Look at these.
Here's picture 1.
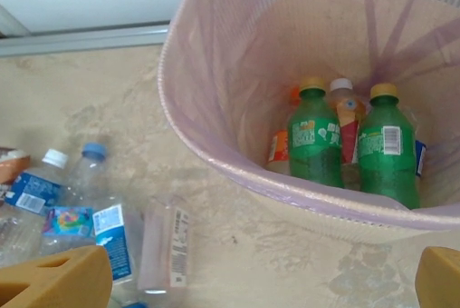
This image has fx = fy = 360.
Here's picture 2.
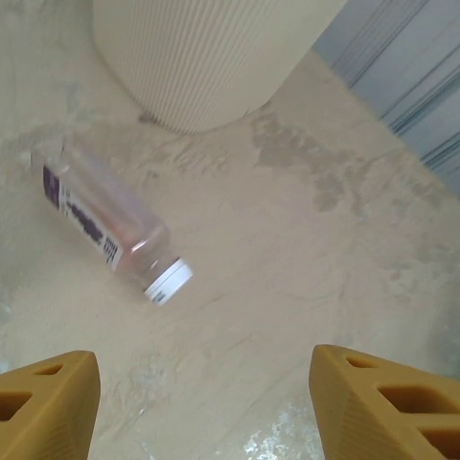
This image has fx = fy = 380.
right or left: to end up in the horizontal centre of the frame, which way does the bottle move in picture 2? right
